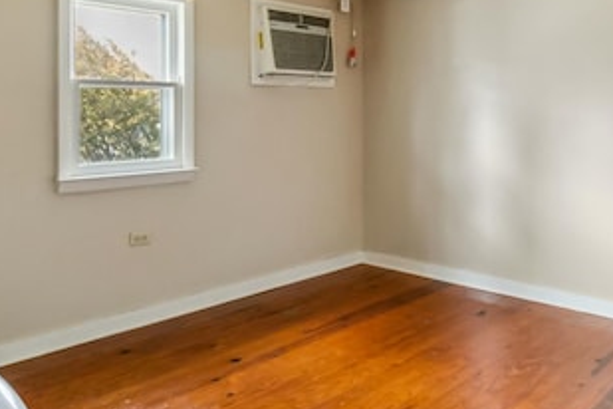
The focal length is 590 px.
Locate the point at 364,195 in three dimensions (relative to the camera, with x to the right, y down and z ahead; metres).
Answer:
(0.51, -0.09, 5.03)

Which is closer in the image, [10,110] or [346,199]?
[10,110]

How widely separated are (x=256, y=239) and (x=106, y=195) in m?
1.11

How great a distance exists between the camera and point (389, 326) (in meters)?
3.58

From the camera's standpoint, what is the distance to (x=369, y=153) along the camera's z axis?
16.2 feet

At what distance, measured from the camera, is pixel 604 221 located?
3.47 metres

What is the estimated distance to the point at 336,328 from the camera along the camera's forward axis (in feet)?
11.8

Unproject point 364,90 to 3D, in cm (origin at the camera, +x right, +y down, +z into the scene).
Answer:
(50, -97, 489)

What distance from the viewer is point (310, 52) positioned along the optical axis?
4437 millimetres

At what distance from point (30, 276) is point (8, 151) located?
67 cm

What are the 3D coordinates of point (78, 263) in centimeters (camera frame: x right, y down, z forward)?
(-123, 31, 357)

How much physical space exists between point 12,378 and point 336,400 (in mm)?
1598

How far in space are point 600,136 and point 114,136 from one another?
2953 mm

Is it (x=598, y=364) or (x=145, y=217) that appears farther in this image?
(x=145, y=217)

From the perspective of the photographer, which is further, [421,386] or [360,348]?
[360,348]

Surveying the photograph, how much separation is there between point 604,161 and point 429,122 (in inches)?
55.3

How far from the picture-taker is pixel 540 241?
3825mm

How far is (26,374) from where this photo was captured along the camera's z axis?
3223 millimetres

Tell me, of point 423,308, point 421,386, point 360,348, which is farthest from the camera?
point 423,308

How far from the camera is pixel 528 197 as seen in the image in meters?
3.86

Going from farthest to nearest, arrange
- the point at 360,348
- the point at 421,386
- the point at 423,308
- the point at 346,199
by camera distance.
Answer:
the point at 346,199 → the point at 423,308 → the point at 360,348 → the point at 421,386

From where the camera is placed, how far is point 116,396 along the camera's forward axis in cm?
293

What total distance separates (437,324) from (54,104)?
8.16ft
